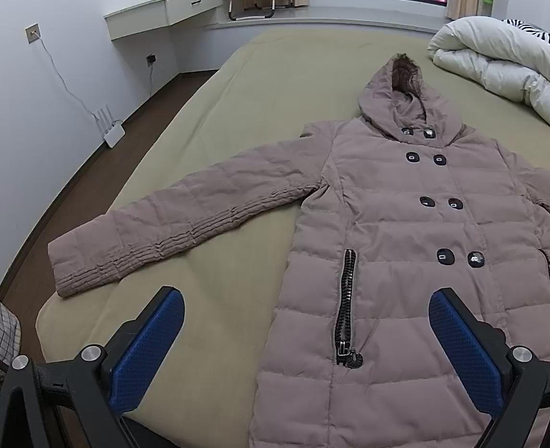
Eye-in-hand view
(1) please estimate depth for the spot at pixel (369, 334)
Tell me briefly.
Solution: The depth is 0.314 m.
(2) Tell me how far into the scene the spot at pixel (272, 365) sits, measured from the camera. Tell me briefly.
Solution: Looks like 0.305 m.
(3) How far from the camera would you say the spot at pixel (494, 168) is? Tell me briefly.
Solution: 0.477 m or so.
